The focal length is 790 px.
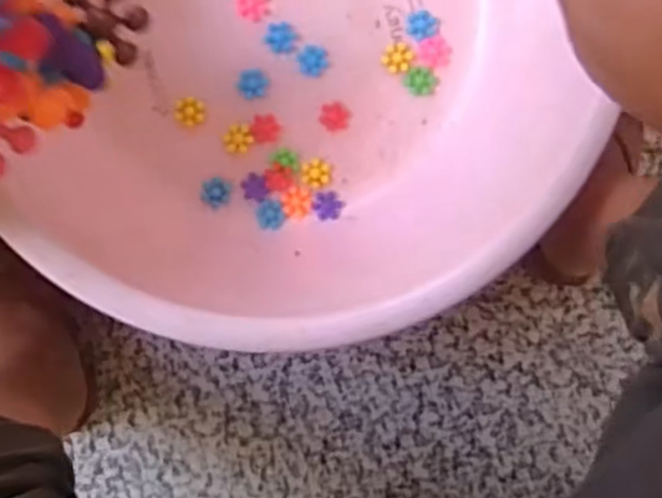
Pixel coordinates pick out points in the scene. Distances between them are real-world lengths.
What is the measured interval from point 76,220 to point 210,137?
136 mm

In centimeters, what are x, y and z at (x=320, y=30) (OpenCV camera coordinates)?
(-1.0, -19.2, 68.2)

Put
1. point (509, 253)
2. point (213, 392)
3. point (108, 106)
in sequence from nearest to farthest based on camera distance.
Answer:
1. point (509, 253)
2. point (108, 106)
3. point (213, 392)

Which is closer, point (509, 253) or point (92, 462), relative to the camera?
point (509, 253)

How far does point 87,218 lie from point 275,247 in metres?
0.161

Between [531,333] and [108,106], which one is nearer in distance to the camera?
[108,106]

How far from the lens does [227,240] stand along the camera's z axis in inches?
27.47

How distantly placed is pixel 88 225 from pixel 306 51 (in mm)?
239

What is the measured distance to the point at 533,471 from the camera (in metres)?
0.781

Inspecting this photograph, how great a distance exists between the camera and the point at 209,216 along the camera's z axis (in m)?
0.696

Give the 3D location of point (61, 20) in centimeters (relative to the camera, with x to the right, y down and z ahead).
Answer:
(-6.8, -5.8, 19.3)

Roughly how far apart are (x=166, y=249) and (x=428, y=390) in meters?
0.280

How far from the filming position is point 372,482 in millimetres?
767

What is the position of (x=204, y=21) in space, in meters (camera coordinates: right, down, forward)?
(-0.110, -0.197, 0.670)

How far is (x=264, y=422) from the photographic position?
746mm

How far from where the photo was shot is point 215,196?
2.280 feet

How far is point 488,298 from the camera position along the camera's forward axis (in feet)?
2.455

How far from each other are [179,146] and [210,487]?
1.055 ft

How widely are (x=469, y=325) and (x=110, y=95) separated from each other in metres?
0.387

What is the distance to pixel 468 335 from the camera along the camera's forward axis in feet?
2.471

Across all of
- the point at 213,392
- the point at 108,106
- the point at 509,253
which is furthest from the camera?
the point at 213,392

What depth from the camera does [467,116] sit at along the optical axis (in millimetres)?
693

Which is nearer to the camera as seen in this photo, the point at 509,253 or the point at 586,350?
the point at 509,253
